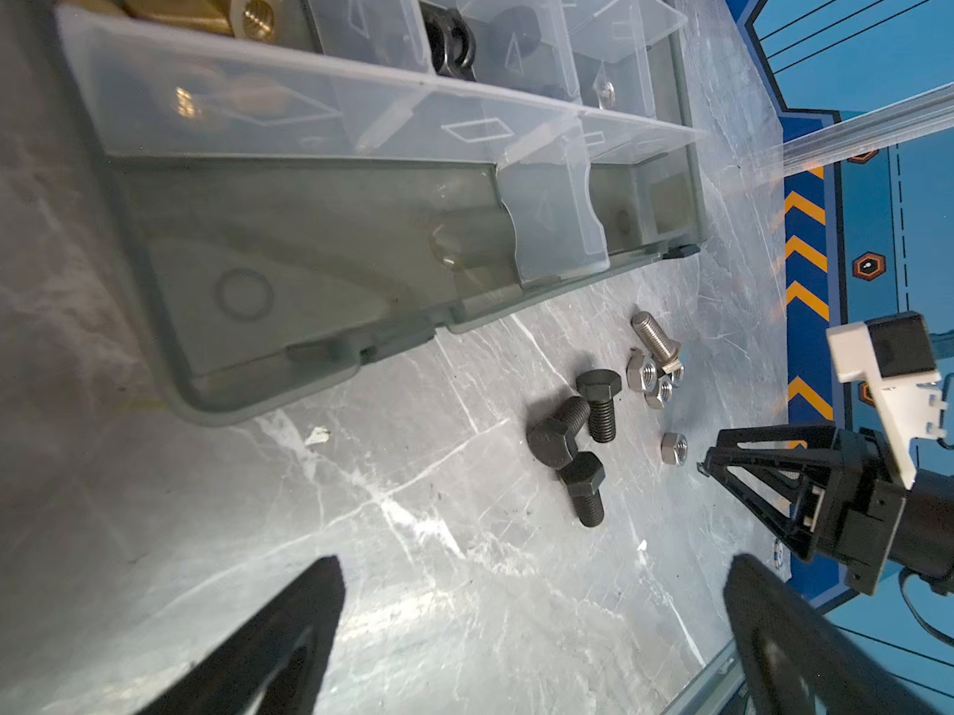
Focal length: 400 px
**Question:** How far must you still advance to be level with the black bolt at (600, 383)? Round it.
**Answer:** 14 centimeters from the fingertips.

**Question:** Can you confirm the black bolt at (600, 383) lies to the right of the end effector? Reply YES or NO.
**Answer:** YES.

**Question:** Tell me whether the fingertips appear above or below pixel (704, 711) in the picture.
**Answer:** The fingertips appear above pixel (704, 711) in the picture.

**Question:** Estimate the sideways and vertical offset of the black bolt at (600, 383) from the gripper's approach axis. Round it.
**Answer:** Go 4 centimeters right and 4 centimeters down.

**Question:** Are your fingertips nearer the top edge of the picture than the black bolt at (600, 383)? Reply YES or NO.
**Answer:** NO.

